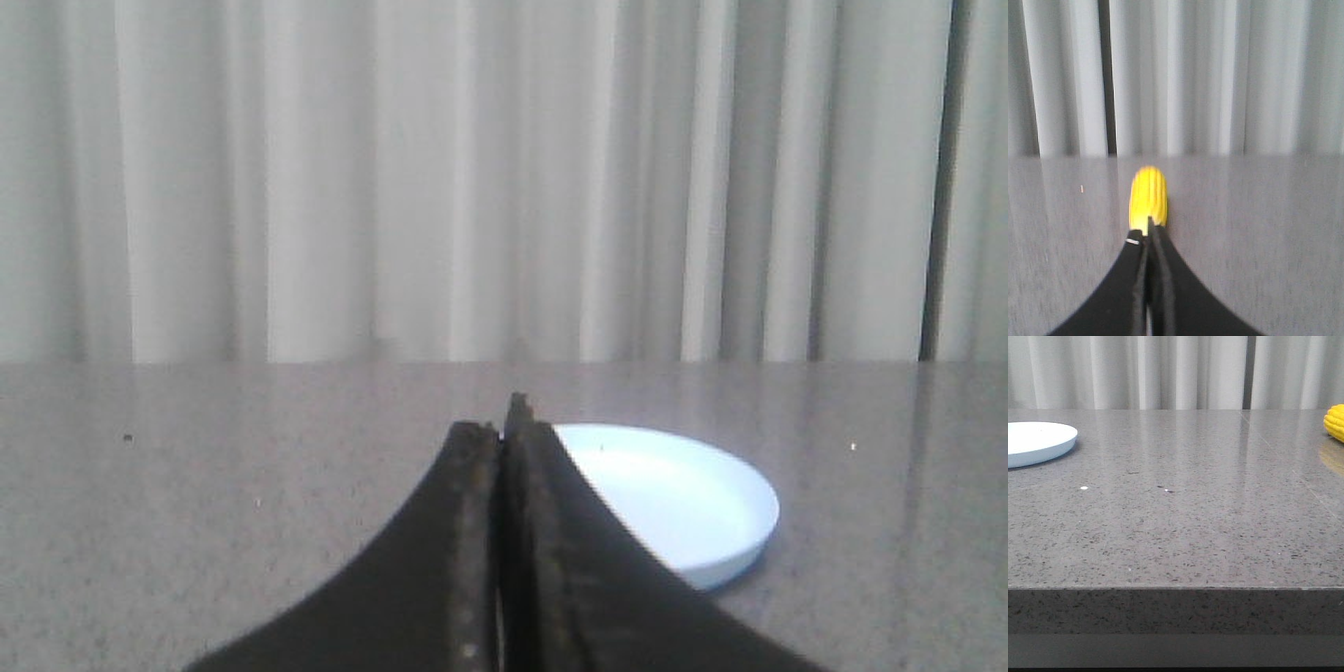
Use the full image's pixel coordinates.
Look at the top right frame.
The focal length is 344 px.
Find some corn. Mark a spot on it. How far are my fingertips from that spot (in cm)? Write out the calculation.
Where the fingertips would meet: at (1151, 254), depth ≈ 11.7 cm
Corn: at (1149, 198), depth ≈ 40.9 cm
Ahead = object depth - fingertip depth = 40.9 - 11.7 = 29.2 cm
Right of the fingertips ≈ 0.6 cm
Down from the fingertips ≈ 1.4 cm
Total distance = sqrt(ahead^2 + right^2 + down^2) = sqrt(29.2^2 + 0.6^2 + 1.4^2) = 29.2 cm
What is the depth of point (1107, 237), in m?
0.412
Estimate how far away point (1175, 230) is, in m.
0.425
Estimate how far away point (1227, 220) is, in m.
0.444
